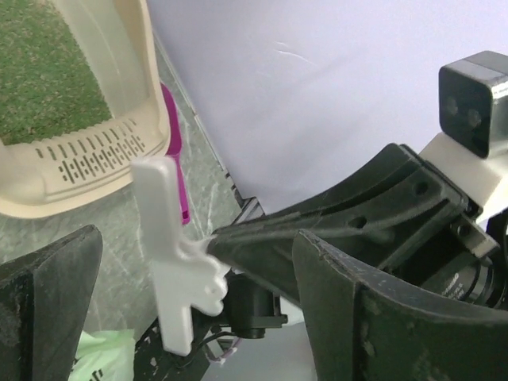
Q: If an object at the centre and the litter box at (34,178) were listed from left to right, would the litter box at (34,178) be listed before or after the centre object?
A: Before
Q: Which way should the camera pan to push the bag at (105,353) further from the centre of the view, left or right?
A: Right
